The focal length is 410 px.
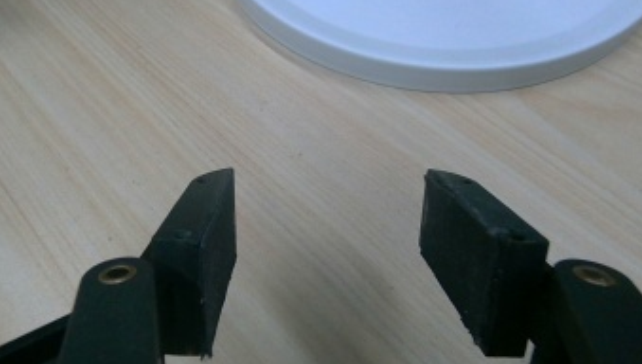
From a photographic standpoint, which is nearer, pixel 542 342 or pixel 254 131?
pixel 542 342

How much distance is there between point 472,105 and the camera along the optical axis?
0.159 metres

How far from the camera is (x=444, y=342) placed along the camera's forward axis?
0.120m

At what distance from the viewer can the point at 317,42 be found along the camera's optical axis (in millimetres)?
160

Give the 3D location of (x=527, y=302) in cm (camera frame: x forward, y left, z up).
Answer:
(7.3, -3.5, -2.0)

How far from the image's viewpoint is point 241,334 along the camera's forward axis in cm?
12.0

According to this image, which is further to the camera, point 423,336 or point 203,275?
point 423,336

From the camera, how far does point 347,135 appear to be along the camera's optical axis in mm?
153

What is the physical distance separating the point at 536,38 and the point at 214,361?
0.161 m

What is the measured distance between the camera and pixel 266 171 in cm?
14.5

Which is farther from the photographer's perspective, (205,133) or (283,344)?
(205,133)

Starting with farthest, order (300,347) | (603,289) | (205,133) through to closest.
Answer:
(205,133) > (300,347) > (603,289)

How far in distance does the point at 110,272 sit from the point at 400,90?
0.128 metres

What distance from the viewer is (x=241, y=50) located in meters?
0.172

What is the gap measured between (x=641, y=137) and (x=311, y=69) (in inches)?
4.83

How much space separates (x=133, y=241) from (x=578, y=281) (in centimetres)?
12.1

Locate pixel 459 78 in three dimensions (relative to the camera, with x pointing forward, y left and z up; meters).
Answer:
(0.156, -0.051, 0.039)

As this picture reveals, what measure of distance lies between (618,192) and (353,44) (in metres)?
0.105

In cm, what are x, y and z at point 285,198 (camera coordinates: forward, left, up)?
(14.1, 1.3, -0.5)

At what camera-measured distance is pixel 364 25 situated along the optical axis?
165mm

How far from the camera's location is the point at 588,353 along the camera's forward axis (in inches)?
2.17

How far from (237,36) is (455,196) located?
0.129 metres

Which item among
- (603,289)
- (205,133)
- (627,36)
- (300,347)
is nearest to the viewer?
(603,289)
